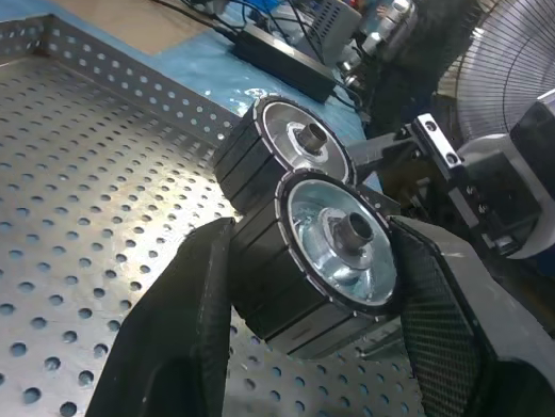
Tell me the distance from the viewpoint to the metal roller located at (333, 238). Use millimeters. Approximately 93 mm.
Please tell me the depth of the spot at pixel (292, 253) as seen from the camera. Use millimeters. About 86 mm from the camera.
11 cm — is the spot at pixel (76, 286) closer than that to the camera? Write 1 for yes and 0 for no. 0
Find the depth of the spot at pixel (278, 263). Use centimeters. 8.7 cm.
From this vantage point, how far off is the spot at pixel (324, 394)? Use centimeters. I'd say 23.1 cm.
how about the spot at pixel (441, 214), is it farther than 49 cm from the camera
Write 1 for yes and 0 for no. 0
